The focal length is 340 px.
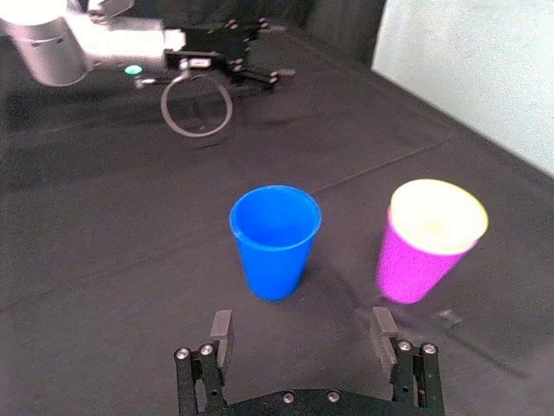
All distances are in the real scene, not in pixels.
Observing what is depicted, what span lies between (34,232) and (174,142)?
190 mm

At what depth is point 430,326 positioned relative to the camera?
278mm

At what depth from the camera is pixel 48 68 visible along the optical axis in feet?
1.18

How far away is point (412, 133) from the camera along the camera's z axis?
1.604 ft

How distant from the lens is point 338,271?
1.029ft

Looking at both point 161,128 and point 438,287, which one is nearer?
point 438,287

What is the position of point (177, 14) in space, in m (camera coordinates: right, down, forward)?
(-0.225, -0.438, 0.743)

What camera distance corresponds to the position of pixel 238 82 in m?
0.41

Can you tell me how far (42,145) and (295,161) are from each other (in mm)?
320

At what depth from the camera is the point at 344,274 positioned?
1.022 feet

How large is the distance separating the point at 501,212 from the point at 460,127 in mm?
178

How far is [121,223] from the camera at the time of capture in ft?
1.12

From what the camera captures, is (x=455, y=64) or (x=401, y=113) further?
(x=455, y=64)

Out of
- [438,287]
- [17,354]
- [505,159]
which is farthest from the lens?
[505,159]

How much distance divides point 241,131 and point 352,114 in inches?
6.84

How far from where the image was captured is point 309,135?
0.47 metres

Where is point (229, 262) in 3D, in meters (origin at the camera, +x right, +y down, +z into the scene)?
(-0.047, 0.045, 0.315)

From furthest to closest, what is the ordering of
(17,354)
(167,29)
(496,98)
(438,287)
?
(496,98)
(167,29)
(438,287)
(17,354)

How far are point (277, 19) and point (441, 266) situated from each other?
78.3cm

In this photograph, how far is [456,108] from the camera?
0.80m

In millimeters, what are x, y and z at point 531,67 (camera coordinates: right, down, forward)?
(476, -277, 639)

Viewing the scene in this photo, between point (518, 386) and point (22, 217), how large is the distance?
18.18 inches

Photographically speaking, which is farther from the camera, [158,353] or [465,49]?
[465,49]
